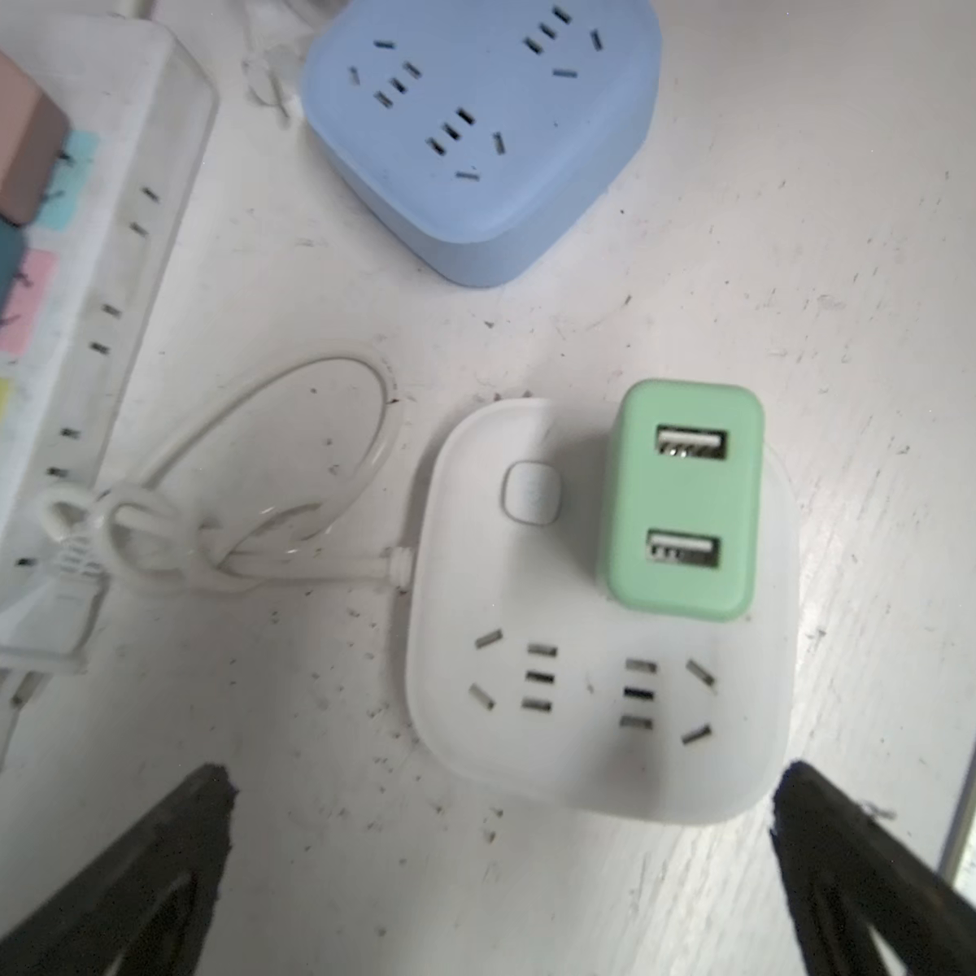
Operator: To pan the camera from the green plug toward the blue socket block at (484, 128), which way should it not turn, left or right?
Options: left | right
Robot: right
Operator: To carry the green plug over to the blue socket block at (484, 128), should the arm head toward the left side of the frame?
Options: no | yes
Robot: yes
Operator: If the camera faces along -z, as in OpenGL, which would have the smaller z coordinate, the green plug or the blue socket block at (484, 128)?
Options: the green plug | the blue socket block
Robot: the blue socket block
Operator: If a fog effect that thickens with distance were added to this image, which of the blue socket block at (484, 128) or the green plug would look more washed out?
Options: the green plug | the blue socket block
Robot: the blue socket block
